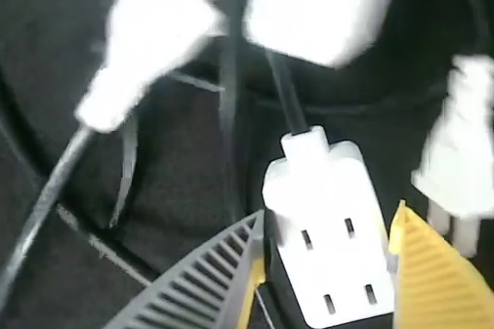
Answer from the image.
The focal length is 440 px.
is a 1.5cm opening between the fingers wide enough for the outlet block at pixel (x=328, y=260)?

No.

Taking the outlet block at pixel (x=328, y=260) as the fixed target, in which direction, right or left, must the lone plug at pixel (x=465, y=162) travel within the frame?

Left.

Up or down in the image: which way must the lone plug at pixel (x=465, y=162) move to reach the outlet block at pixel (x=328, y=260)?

Down.

